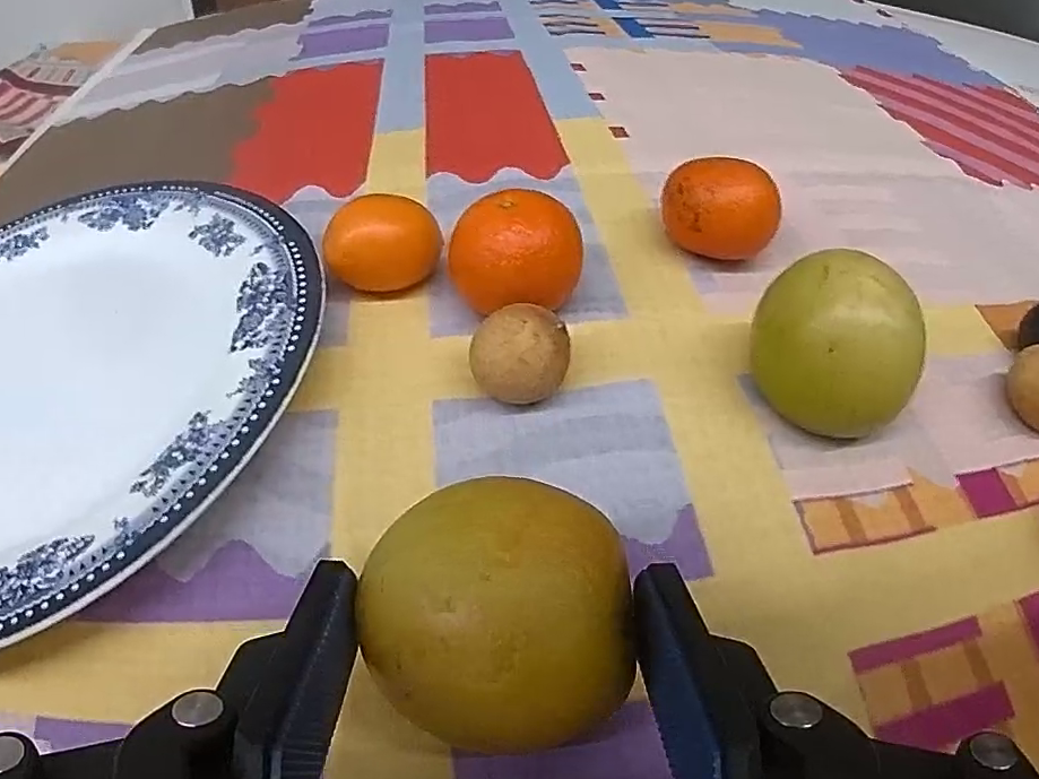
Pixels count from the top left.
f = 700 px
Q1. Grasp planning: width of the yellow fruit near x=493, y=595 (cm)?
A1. Close to 4.6 centimetres.

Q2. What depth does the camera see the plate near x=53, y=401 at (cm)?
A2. Around 18.3 centimetres.

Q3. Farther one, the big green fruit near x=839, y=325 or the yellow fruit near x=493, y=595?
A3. The big green fruit is further away.

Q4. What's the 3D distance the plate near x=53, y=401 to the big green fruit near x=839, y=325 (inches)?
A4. I get 8.7 inches.

